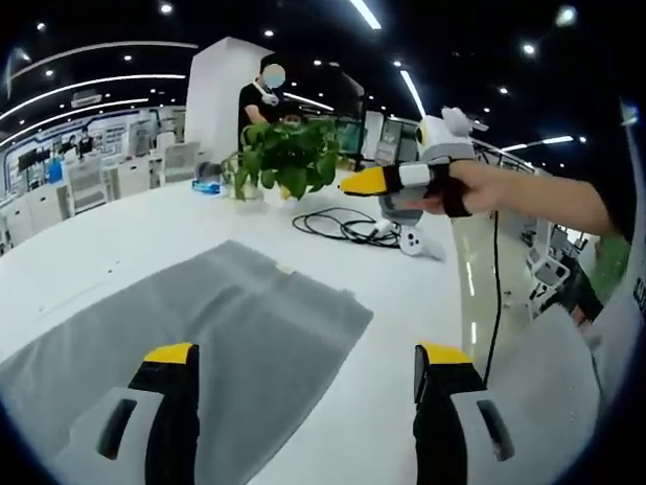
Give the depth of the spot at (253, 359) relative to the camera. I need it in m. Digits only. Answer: 0.23
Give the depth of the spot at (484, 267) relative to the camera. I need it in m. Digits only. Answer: 2.50
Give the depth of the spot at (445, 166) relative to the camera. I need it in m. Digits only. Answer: 0.22
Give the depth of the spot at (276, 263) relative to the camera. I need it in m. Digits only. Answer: 0.42
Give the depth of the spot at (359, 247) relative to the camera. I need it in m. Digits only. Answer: 0.54
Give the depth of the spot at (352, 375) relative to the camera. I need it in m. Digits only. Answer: 0.23
